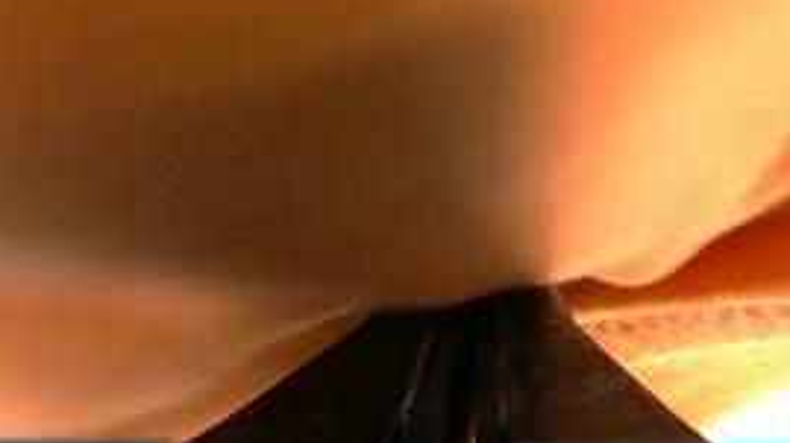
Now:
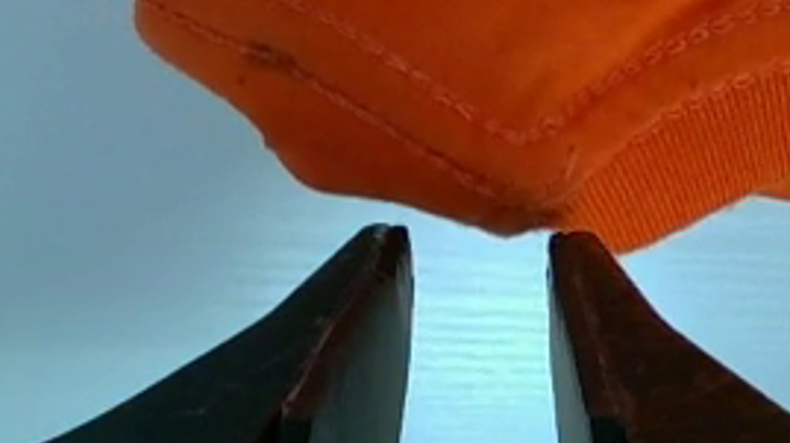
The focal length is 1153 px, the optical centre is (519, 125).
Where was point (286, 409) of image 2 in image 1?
on the gripper
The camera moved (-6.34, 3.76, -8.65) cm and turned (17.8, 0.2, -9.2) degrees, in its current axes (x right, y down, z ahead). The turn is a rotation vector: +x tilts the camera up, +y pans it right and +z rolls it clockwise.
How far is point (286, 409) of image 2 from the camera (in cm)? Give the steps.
Same point in image 1: it moves with the camera, so can't triangulate
Depth by eye ≈ 8.7 cm
